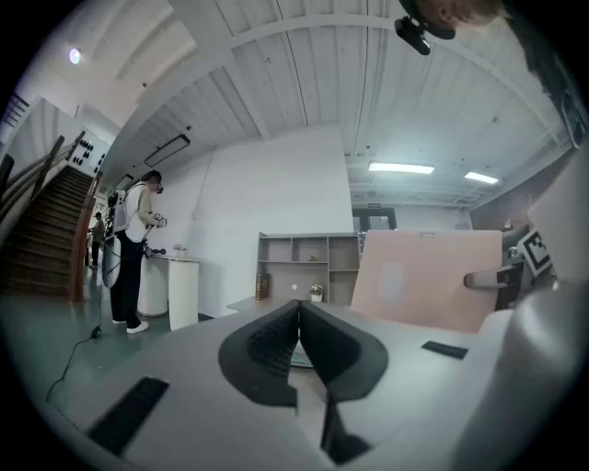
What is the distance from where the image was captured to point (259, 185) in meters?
1.539

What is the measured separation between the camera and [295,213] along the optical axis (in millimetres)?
1376

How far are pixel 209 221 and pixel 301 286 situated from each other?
1347 millimetres

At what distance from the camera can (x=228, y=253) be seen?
4.643ft

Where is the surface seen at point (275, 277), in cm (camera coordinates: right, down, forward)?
(-20.1, 39.8, 126.0)

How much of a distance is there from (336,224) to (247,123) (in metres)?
1.855

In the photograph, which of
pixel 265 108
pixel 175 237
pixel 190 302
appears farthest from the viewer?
pixel 175 237

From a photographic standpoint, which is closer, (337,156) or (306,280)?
(306,280)

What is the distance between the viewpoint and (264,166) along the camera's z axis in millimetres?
1591

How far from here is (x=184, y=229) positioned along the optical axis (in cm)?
162.8

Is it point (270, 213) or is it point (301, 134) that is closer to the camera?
point (270, 213)

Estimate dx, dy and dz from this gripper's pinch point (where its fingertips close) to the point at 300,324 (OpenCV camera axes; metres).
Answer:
(-0.005, 0.019, -0.008)

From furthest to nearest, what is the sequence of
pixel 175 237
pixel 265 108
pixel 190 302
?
pixel 175 237 → pixel 265 108 → pixel 190 302

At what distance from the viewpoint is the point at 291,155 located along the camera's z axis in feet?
5.120

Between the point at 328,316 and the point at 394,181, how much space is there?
143.44 inches

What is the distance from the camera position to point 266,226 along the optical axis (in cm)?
140.2

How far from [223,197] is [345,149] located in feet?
6.751

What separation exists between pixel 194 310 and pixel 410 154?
3.896 meters

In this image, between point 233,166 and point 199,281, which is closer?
point 199,281

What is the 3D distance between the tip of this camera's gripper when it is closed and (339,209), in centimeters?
130.1

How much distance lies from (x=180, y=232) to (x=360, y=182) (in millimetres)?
3434

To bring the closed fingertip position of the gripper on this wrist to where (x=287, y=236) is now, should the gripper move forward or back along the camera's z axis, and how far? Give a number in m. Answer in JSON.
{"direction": "forward", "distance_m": 1.085}

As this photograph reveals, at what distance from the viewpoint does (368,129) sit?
161.7 centimetres

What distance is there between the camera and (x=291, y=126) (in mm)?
1681

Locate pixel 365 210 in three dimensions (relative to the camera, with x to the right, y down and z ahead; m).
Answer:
(2.069, -0.746, 3.914)

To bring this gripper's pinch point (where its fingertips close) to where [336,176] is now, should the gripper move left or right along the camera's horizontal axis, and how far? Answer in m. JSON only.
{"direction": "right", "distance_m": 0.412}

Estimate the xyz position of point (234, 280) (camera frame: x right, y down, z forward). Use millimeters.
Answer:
(-653, 471, 1338)
